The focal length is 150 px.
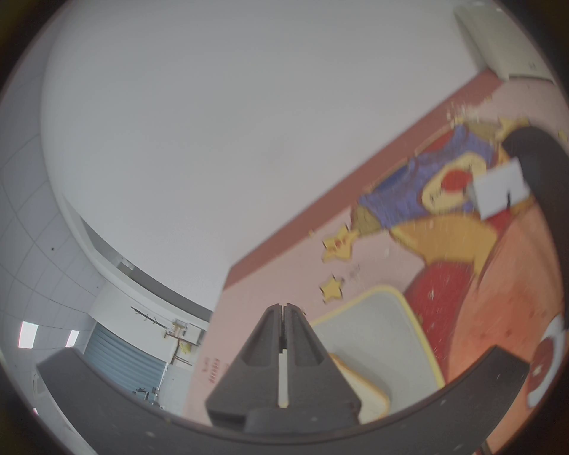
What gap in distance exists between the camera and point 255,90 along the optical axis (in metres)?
0.22

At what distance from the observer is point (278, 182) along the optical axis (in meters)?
0.34

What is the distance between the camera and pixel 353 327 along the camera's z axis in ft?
0.41

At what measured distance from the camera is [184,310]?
6.565 ft

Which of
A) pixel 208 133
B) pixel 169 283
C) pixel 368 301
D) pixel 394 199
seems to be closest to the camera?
pixel 368 301

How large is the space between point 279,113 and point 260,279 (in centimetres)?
35.5

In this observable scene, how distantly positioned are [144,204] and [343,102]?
68.3cm

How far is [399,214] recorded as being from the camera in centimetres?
15.8

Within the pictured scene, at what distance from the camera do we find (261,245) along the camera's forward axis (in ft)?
1.55

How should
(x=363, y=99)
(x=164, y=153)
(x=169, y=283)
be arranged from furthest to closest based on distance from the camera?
(x=169, y=283) → (x=164, y=153) → (x=363, y=99)

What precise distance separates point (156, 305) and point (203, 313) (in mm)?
808

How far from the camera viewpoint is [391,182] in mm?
195

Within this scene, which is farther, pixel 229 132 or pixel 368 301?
pixel 229 132

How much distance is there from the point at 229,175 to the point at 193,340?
115.02 inches

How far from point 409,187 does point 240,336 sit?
38.4 centimetres

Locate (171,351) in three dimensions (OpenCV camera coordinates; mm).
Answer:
(-2213, 2433, 2080)

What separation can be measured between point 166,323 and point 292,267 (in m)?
4.28

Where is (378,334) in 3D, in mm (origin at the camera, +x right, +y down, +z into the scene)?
(82, 93, 104)

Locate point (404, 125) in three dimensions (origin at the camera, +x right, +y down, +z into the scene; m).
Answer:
(0.236, -0.201, 0.218)

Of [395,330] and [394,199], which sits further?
[394,199]

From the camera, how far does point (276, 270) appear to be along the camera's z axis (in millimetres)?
312

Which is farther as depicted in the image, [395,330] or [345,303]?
[345,303]

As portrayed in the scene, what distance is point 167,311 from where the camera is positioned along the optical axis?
1.92 metres
